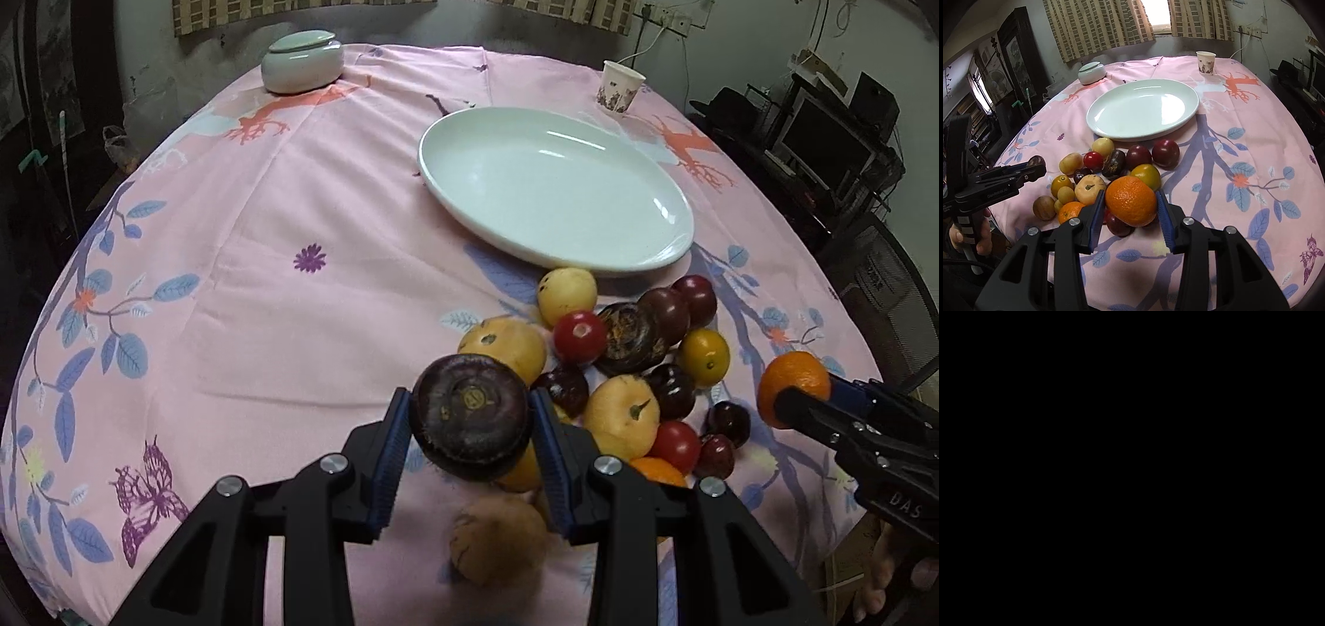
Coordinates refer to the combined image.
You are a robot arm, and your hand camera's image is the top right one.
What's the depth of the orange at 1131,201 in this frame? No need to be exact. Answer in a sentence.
The picture puts the orange at 1131,201 at a depth of 11 cm.
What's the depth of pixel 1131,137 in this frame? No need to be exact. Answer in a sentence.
The picture puts pixel 1131,137 at a depth of 23 cm.
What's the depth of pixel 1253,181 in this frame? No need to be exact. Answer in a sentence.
The picture puts pixel 1253,181 at a depth of 15 cm.
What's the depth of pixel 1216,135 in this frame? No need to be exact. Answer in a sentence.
The picture puts pixel 1216,135 at a depth of 23 cm.
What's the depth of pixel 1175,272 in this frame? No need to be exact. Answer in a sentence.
The picture puts pixel 1175,272 at a depth of 10 cm.
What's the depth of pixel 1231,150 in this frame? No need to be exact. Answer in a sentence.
The picture puts pixel 1231,150 at a depth of 20 cm.
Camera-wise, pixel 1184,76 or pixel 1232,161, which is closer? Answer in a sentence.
For pixel 1184,76 versus pixel 1232,161, closer to the camera is pixel 1232,161.
